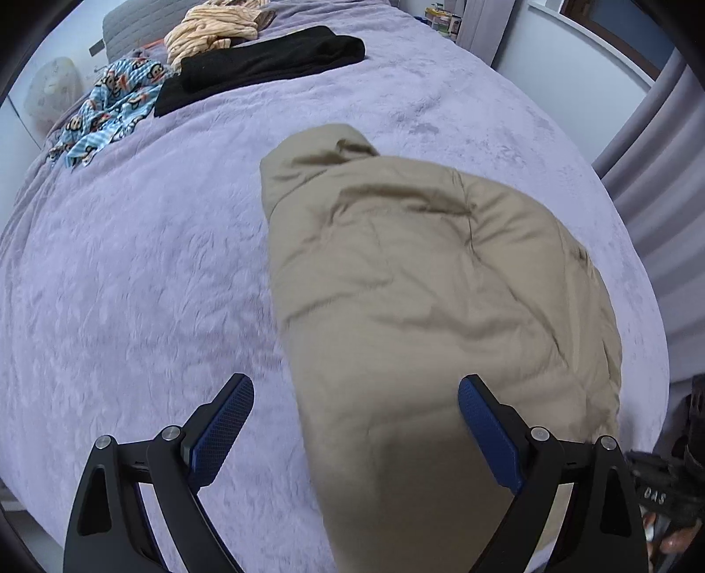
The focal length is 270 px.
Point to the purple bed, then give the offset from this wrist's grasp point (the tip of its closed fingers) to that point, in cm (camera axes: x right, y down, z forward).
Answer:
[131,264], offset (-28.9, -8.3, 13.2)

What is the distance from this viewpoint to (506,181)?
0.972ft

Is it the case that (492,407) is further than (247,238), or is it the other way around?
(247,238)

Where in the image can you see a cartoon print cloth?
[105, 110]

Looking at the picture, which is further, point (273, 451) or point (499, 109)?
point (499, 109)

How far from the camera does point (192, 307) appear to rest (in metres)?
0.247

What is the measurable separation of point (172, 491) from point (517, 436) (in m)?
0.099

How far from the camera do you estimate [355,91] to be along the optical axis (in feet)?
1.208

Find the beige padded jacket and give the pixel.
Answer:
(432, 282)

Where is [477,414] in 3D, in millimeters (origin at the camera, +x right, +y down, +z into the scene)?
(48, 44, 93)

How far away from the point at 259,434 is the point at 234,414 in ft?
0.421

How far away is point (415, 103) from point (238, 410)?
475mm

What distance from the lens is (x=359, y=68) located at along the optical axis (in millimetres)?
412

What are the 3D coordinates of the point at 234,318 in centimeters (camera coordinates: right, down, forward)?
(-11.6, 1.6, 24.1)

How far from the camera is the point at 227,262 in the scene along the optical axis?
0.263m

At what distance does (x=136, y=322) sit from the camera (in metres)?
0.239

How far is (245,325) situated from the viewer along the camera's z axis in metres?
0.237

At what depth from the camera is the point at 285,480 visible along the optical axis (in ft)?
0.598

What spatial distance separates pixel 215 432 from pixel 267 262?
0.208m

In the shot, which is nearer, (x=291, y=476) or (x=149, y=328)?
(x=291, y=476)

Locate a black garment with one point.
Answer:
(264, 66)
